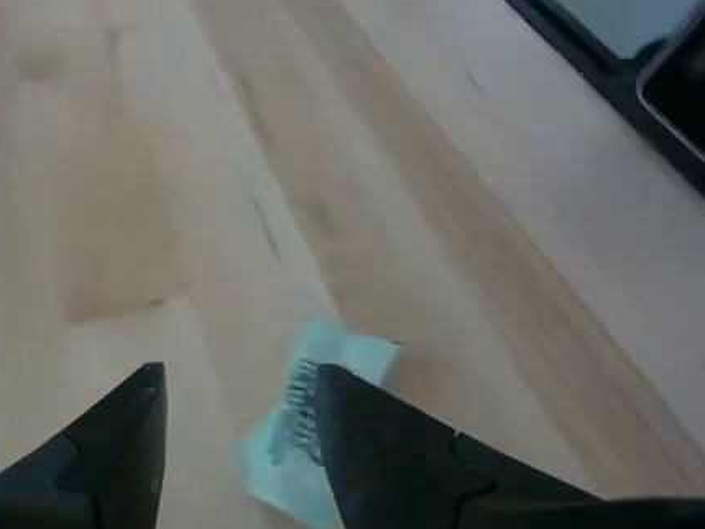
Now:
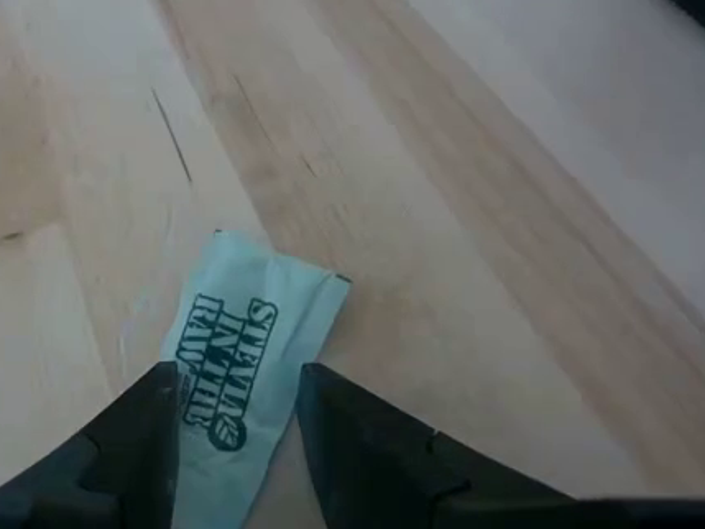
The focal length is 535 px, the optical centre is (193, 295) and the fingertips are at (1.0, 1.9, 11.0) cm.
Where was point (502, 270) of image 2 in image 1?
[508, 343]
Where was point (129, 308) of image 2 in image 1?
[243, 361]
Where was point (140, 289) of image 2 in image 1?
[254, 351]
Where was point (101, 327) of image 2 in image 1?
[225, 377]
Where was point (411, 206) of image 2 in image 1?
[443, 293]
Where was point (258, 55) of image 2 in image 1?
[327, 168]
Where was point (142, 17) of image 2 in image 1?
[239, 134]
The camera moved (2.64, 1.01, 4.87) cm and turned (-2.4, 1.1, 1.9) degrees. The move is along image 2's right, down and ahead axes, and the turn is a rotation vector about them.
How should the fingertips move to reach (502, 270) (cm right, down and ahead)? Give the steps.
Match in image 1: (508, 343)
Lens distortion: small
Corrected for the turn = (508, 343) rotated by (2.4, -1.1, -1.9) degrees = (495, 310)
Shift in y = 310 − 270 = 40 px
Pixels from centre = 310 − 295 = 15 px
Depth = (focal length × move down − pixels from centre × move ahead) ÷ shift = (535 × 1.01 − 15 × 4.87) ÷ 40 = (540.35 − 73.05) ÷ 40 = 467.3 ÷ 40 = 11.7 cm
Right of the camera = (x − centre x) × depth ÷ focal length = (502 − 193) × 11.7 ÷ 535 = 6.8 cm
Down from the camera = (y − centre y) × depth ÷ focal length = (270 − 295) × 11.7 ÷ 535 = -0.5 cm
Offset = (right, down, depth) − fingertips = (6.8, -0.5, 11.7) − (1.0, 1.9, 11.0) = (5.8, -2.4, 0.7) cm
Between the fingers? no
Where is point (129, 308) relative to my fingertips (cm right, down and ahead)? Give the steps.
Match in image 1: (243, 361)
Lens distortion: small
Corrected for the turn = (243, 361) rotated by (2.4, -1.1, -1.9) degrees = (234, 337)
Shift in x = 234 − 129 = 105 px
Pixels from centre = 234 − 193 = 41 px
Depth = (focal length × move right − pixels from centre × move ahead) ÷ shift = (535 × 2.64 − 41 × 4.87) ÷ 105 = (1412.4 − 199.67) ÷ 105 = 1212.73 ÷ 105 = 11.5 cm
Right of the camera = (x − centre x) × depth ÷ focal length = (129 − 193) × 11.5 ÷ 535 = -1.4 cm
Down from the camera = (y − centre y) × depth ÷ focal length = (308 − 295) × 11.5 ÷ 535 = 0.3 cm
Offset = (right, down, depth) − fingertips = (-1.4, 0.3, 11.5) − (1.0, 1.9, 11.0) = (-2.4, -1.6, 0.5) cm
Between the fingers? maybe
